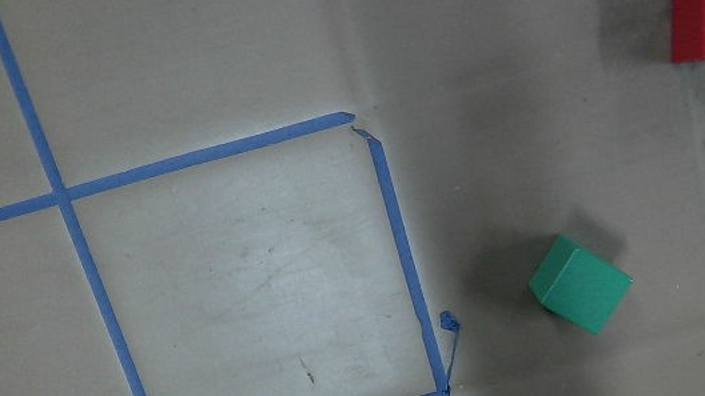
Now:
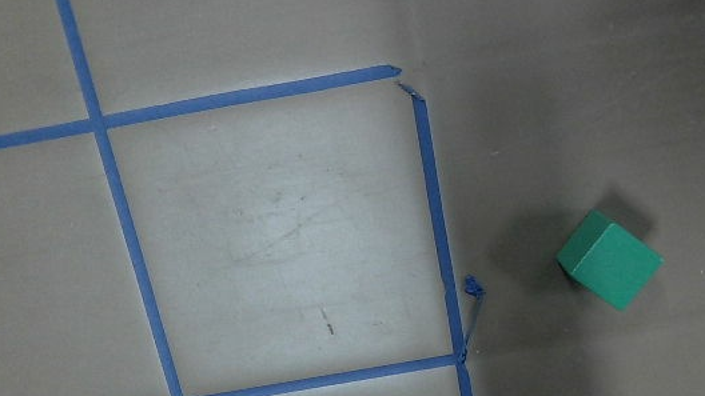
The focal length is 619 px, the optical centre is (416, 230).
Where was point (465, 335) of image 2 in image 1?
[446, 371]
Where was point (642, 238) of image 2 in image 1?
[610, 259]
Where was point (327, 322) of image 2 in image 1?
[307, 370]
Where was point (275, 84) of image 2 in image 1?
[232, 142]
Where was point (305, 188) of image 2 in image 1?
[271, 240]
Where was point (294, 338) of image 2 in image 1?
[275, 389]
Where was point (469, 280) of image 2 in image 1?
[444, 316]
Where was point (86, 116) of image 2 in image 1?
[49, 190]
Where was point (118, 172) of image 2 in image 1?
[85, 242]
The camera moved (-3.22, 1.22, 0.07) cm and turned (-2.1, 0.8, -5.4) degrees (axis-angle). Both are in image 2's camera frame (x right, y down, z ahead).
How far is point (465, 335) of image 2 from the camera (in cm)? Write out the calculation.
Same point in image 1: (446, 371)
Lens distortion: small
With the camera's turn undone = (446, 371) rotated by (2.1, -0.8, 5.4) degrees = (425, 349)
Shift in x = 425 - 465 = -40 px
Pixels from centre = 425 - 416 = 9 px
Depth = (focal length × move right - pixels from centre × move ahead) / shift = (619 × (-3.22) - 9 × 0.07) / (-40) = (-1993.18 - 0.63) / (-40) = -1993.81 / (-40) = 49.8 cm
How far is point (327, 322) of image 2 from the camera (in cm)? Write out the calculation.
Same point in image 1: (307, 370)
Lens distortion: small
With the camera's turn undone = (307, 370) rotated by (2.1, -0.8, 5.4) degrees = (287, 336)
Shift in x = 287 - 327 = -40 px
Pixels from centre = 287 - 416 = -129 px
Depth = (focal length × move right - pixels from centre × move ahead) / shift = (619 × (-3.22) - (-129) × 0.07) / (-40) = (-1993.18 - (-9.03)) / (-40) = -1984.15 / (-40) = 49.6 cm
